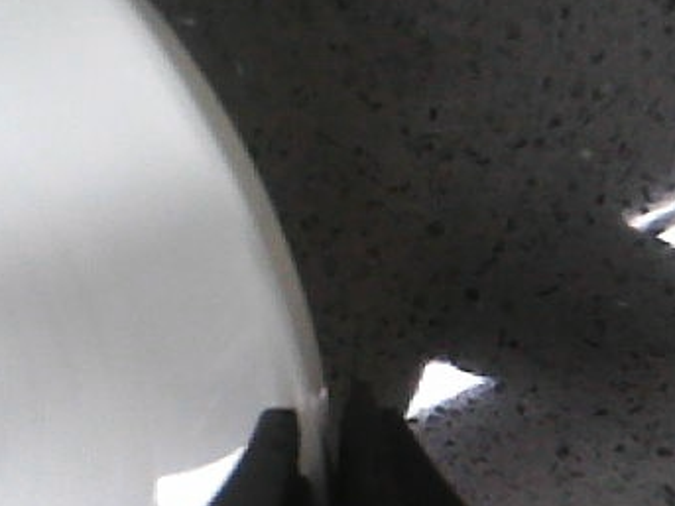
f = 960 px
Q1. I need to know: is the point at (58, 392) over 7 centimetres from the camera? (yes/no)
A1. yes

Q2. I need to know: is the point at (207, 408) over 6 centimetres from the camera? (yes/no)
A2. yes

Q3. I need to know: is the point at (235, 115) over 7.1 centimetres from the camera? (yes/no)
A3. yes

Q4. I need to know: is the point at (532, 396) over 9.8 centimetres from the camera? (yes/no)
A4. yes

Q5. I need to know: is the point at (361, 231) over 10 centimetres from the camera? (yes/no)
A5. yes

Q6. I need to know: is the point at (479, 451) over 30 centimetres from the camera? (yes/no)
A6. no

